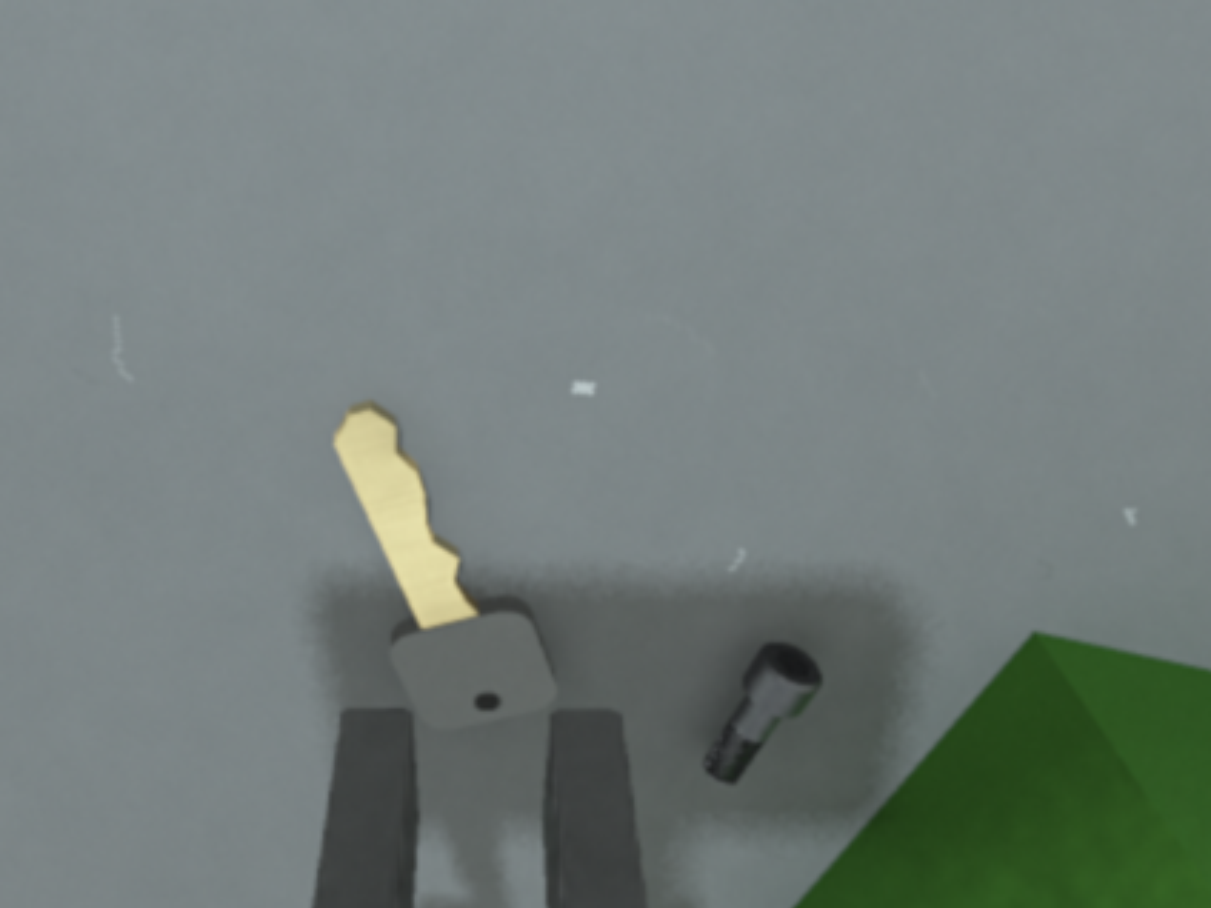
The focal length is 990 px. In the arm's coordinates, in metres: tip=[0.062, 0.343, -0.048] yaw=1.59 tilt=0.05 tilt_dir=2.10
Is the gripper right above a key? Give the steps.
Key: pixel (446, 621)
Where the gripper would land: (469, 526)
Gap right in the picture ≈ -0.003 m
Gap up in the picture ≈ -0.014 m
Picture right, in the arm's axes = (cos(yaw), sin(yaw)) = (cos(1.59), sin(1.59)) = (-0.019, 1.000)
Picture up, in the arm's axes = (-sin(yaw), cos(yaw)) = (-1.000, -0.019)
Move = gap right × picture right + gap up × picture up = -0.003 × (-0.019, 1.000) + (-0.014) × (-1.000, -0.019) = (0.014, -0.003) m
Target = tip + move = (0.062, 0.343) + (0.014, -0.003) = (0.076, 0.340) m
Distance to move = √(0.014² + (-0.003)²) = 0.014 m
Lined up (within 0.02 m)? 0.014 < 0.02, so yes
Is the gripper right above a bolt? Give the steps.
Bolt: pixel (769, 698)
Where the gripper would land: (469, 526)
Gap right in the picture ≈ 0.040 m
Gap up in the picture ≈ -0.024 m
Picture right, in the arm's axes = (cos(yaw), sin(yaw)) = (cos(1.59), sin(1.59)) = (-0.019, 1.000)
Picture up, in the arm's axes = (-sin(yaw), cos(yaw)) = (-1.000, -0.019)
Move = gap right × picture right + gap up × picture up = 0.040 × (-0.019, 1.000) + (-0.024) × (-1.000, -0.019) = (0.023, 0.040) m
Target = tip + move = (0.062, 0.343) + (0.023, 0.040) = (0.085, 0.383) m
Distance to move = √(0.023² + 0.040²) = 0.046 m
Lined up (within 0.02 m)? 0.046 ≥ 0.02, so no
